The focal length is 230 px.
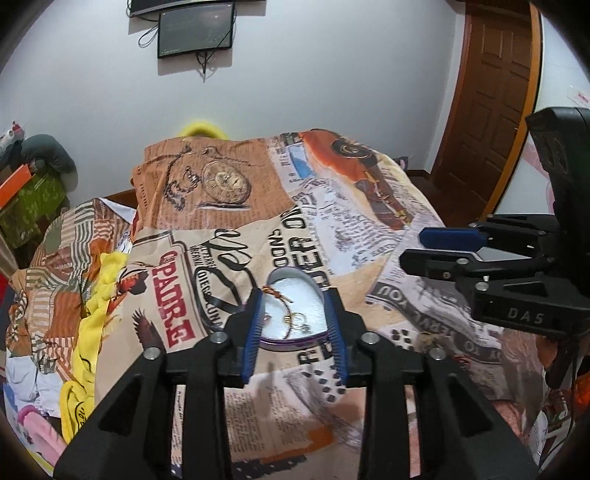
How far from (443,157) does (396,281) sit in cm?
211.5

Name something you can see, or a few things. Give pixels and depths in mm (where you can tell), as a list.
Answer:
- purple heart-shaped box [291,342]: 218 mm
- yellow cloth [92,314]
- bedspread [332,229]: 379 mm
- gold ring [297,318]
- wooden door [490,92]
- red-gold thread bracelet [276,292]

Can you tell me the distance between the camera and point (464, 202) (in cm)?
158.5

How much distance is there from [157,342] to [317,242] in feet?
0.880

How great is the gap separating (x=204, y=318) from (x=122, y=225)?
0.679 metres

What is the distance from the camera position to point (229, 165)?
0.558 metres

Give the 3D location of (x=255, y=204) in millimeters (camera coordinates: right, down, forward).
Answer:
(-95, -80, 532)

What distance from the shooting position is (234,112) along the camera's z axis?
114.5 cm

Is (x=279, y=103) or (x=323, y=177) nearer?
(x=323, y=177)

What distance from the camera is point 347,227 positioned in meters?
0.385

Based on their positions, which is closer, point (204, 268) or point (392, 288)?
point (392, 288)

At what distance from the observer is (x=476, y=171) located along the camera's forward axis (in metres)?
1.388

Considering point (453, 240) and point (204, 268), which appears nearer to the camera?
point (453, 240)

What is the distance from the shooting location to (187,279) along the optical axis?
269mm

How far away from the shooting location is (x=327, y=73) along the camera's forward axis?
1141 millimetres

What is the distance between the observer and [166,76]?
84.0 cm

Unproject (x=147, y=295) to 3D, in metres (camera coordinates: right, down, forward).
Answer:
(-0.190, 0.074, 0.239)

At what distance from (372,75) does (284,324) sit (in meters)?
1.662
